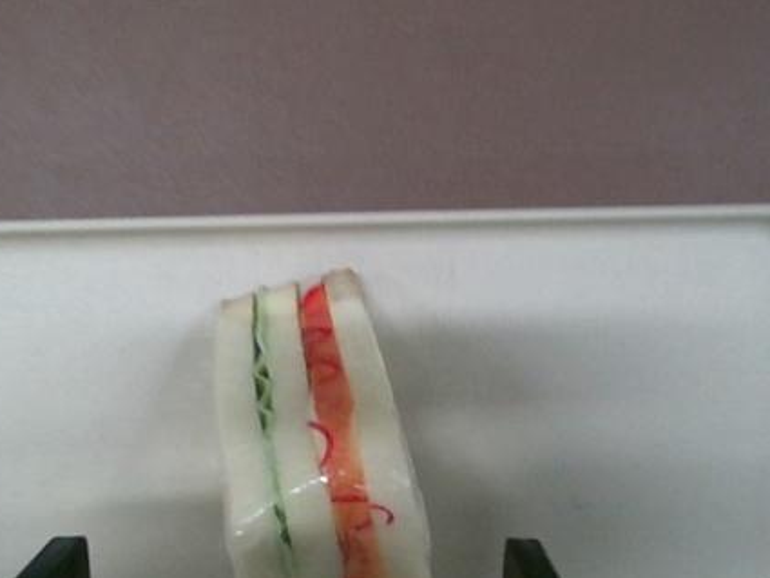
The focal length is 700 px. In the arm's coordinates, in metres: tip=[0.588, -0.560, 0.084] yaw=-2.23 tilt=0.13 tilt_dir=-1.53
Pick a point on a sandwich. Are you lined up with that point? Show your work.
Sandwich: at (323, 513)
Where the gripper would land: (301, 534)
Offset right in the image ≈ 0.005 m
Offset up in the image ≈ 0.004 m
Image right, in the arm's axes = (cos(yaw), sin(yaw)) = (cos(-2.23), sin(-2.23)) = (-0.612, -0.790)
Image up, in the arm's axes = (-sin(yaw), cos(yaw)) = (0.790, -0.612)
Move = offset right × image right + offset up × image up = 0.005 × (-0.612, -0.790) + 0.004 × (0.790, -0.612) = (0.000, -0.006) m
Goal = tip + move = (0.588, -0.560) + (0.000, -0.006) = (0.588, -0.566) m
Distance to move = √(0.000² + (-0.006)²) = 0.006 m
Lined up (within 0.02 m)? 0.006 < 0.02, so yes
